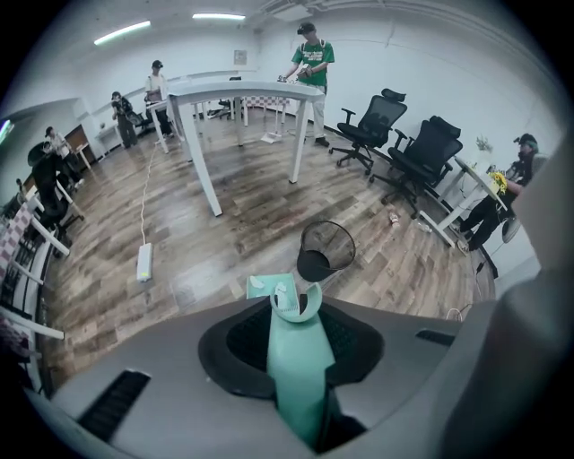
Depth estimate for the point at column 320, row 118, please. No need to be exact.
170cm
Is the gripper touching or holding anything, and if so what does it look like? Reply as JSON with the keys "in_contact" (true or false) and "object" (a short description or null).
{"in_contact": true, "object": "teal item with a curved, hook-like end"}
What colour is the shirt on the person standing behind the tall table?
That person's shirt is green.
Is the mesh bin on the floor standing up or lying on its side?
The mesh bin is standing upright on the floor.
